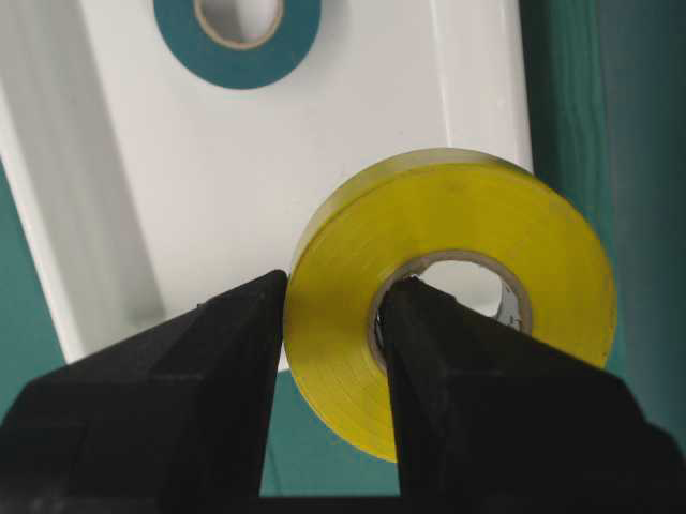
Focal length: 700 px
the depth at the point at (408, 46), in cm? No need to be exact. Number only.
33
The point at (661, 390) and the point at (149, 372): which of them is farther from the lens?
point at (661, 390)
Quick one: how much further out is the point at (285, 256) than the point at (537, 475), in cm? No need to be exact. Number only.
27
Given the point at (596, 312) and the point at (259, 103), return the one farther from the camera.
point at (259, 103)
